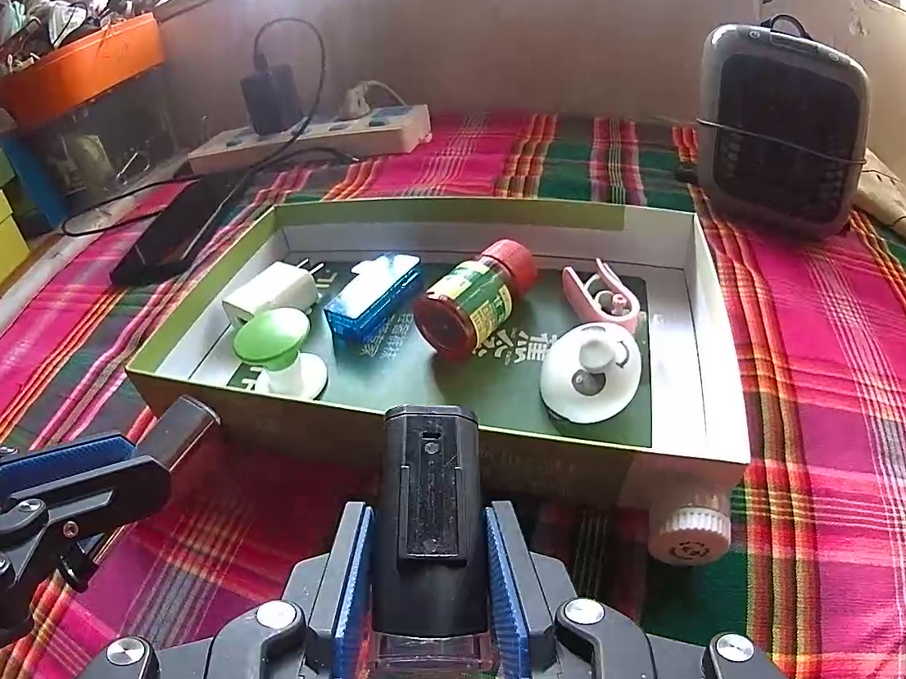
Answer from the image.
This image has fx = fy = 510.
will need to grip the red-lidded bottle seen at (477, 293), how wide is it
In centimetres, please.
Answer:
3.0 cm.
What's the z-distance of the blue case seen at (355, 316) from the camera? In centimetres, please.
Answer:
22.6 cm.
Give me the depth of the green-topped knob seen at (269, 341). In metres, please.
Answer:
0.197 m.
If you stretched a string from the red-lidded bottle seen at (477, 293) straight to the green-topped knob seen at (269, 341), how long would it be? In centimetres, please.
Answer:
8.7 cm.
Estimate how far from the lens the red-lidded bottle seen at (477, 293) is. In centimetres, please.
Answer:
20.3 cm.
